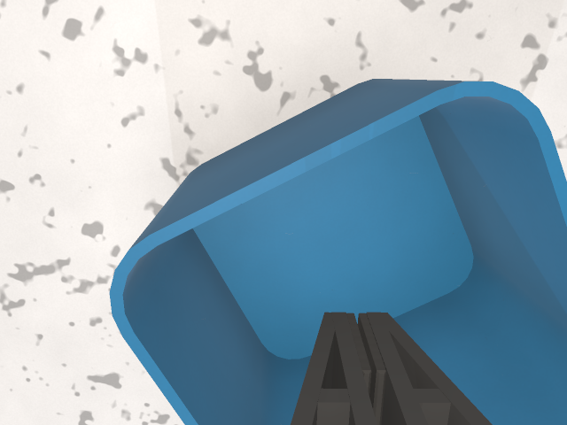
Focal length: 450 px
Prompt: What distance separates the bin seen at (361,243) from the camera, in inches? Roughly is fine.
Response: 8 in

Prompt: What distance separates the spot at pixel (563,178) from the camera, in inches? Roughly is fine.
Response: 4 in

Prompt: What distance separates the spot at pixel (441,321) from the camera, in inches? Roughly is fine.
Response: 7 in

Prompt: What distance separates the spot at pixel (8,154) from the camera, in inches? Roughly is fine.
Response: 7 in

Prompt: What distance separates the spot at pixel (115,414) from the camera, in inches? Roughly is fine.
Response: 9 in

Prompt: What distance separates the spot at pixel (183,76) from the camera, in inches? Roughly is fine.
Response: 7 in

